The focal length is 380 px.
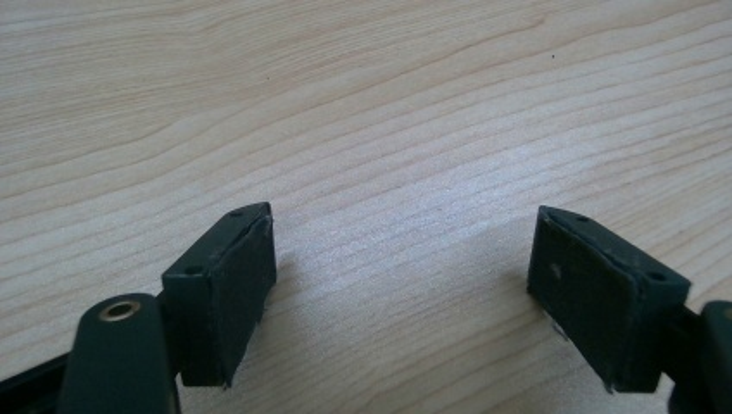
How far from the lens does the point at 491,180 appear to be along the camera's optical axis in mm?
128

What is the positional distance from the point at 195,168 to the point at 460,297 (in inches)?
3.82

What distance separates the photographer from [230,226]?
0.080 m

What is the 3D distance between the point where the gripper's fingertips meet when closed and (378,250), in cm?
0.9

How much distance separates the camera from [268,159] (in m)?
0.131

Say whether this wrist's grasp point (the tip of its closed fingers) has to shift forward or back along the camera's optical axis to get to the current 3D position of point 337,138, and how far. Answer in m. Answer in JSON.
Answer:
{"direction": "forward", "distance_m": 0.021}

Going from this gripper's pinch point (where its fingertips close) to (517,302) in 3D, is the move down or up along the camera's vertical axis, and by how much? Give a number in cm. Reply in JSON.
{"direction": "down", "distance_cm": 2.1}

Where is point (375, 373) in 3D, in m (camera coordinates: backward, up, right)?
(-0.101, -0.045, 0.002)

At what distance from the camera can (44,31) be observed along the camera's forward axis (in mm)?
157

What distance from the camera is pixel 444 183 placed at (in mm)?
127

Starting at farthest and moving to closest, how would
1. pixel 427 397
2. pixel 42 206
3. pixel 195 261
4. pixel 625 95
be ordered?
1. pixel 625 95
2. pixel 42 206
3. pixel 427 397
4. pixel 195 261

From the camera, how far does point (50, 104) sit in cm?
14.0

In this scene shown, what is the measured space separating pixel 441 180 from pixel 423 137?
0.018 meters

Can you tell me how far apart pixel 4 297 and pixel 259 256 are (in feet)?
0.286

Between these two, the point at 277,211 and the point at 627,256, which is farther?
the point at 277,211

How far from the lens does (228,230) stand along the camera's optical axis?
7.8 cm

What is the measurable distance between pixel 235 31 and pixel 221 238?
0.120 m

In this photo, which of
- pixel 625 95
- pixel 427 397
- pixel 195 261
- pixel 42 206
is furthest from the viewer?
pixel 625 95

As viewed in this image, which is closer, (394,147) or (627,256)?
(627,256)

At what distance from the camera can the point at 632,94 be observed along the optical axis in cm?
14.5

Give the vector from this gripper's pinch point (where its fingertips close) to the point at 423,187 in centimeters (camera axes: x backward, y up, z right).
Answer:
(-1.3, 1.4, 1.0)

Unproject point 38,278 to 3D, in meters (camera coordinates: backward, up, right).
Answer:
(-0.111, -0.021, -0.098)

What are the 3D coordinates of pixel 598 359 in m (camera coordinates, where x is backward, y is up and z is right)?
(-0.072, -0.030, 0.045)

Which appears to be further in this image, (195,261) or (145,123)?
(145,123)

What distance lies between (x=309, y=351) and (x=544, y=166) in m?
0.099

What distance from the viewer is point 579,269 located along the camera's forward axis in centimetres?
7.6
